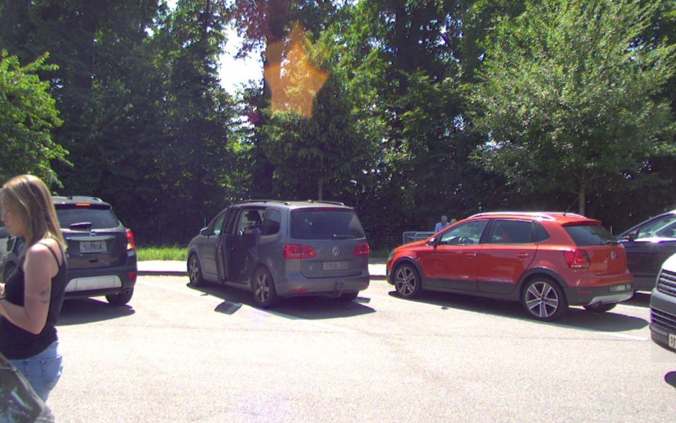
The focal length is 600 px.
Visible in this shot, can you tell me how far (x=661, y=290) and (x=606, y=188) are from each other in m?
18.0

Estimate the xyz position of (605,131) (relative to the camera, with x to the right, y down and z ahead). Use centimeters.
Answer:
(702, -205, 1707)

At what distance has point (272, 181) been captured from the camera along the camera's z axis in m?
29.7

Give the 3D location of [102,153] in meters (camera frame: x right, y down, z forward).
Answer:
(-9.94, -2.35, 24.02)

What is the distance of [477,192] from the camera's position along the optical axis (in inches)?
967

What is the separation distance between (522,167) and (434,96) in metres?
7.23

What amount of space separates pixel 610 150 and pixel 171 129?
700 inches

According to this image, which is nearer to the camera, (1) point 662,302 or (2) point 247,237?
(1) point 662,302

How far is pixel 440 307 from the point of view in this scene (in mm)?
9447

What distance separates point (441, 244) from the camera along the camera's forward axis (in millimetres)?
10185

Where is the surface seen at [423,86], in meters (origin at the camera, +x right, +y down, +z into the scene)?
(3.51, -5.11, 25.93)

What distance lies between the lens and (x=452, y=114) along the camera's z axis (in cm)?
2939

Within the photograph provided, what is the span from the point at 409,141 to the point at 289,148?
10783 millimetres

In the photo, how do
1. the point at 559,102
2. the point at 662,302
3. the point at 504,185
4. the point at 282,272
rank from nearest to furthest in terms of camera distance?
the point at 662,302
the point at 282,272
the point at 559,102
the point at 504,185

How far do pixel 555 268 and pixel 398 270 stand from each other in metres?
2.87

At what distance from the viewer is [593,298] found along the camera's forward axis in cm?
858

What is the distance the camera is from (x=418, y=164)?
25402 mm

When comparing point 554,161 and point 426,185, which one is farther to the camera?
point 426,185

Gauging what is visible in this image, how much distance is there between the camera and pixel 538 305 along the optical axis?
29.2ft

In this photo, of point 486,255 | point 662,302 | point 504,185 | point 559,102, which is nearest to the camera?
point 662,302

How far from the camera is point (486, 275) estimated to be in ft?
31.1

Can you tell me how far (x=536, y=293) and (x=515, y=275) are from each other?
14.4 inches

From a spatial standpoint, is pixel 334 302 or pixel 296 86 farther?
pixel 296 86
